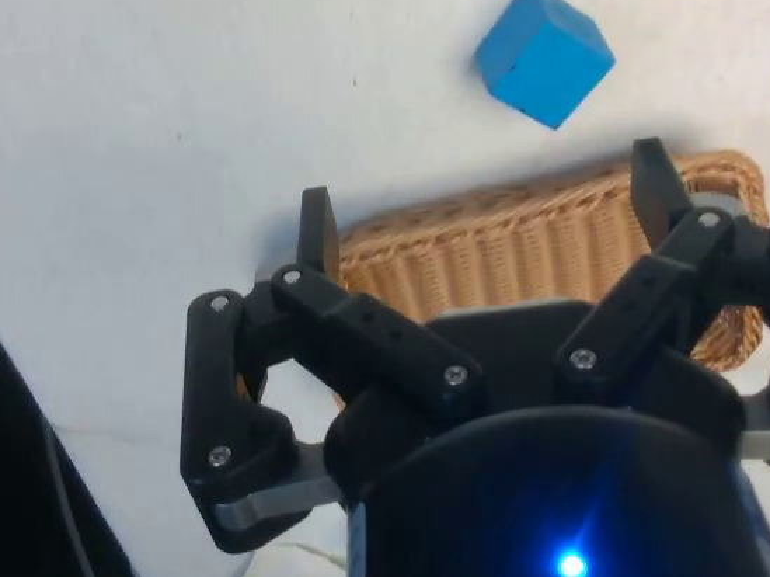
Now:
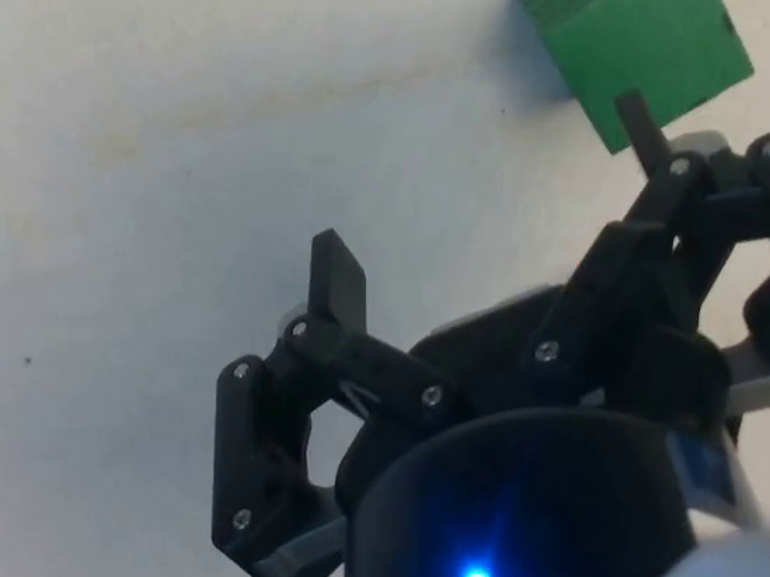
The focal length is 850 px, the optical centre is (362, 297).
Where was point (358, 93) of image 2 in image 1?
out of view
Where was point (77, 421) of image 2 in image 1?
out of view
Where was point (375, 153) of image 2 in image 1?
out of view
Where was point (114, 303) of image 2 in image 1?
out of view
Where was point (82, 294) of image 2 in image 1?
out of view
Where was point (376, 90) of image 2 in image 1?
out of view
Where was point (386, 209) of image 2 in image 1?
out of view
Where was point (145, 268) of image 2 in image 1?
out of view
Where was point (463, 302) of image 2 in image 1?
out of view
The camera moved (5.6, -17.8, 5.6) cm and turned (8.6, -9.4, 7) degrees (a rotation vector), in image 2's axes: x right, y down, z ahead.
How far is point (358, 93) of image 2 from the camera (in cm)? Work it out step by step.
Same point in image 1: out of view, so can't triangulate
Depth ≈ 31.7 cm
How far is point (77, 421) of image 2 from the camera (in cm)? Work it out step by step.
Same point in image 1: out of view, so can't triangulate
Depth ≈ 41.3 cm
